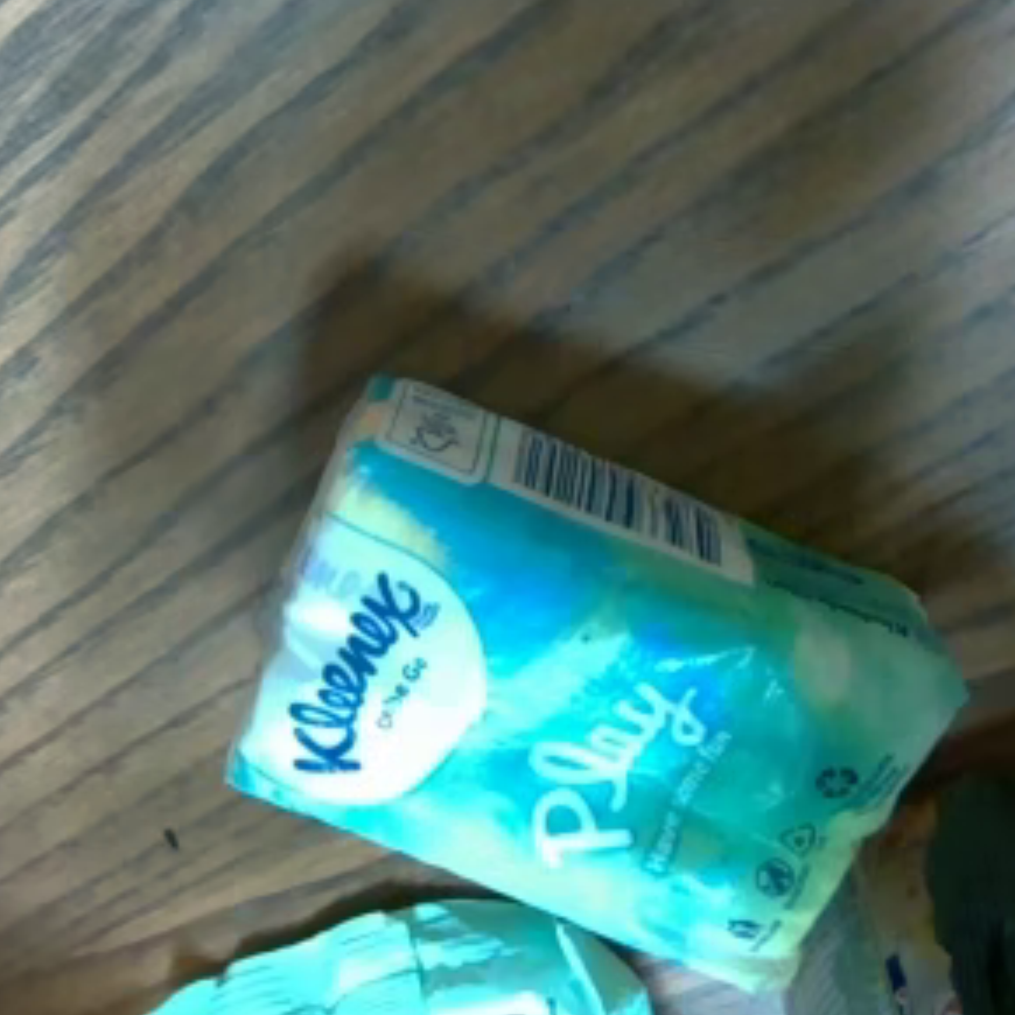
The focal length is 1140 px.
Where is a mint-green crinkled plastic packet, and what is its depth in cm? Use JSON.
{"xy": [600, 698], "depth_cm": 12.7}
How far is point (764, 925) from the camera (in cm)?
13.6
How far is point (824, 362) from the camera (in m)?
0.137
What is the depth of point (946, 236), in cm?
12.9
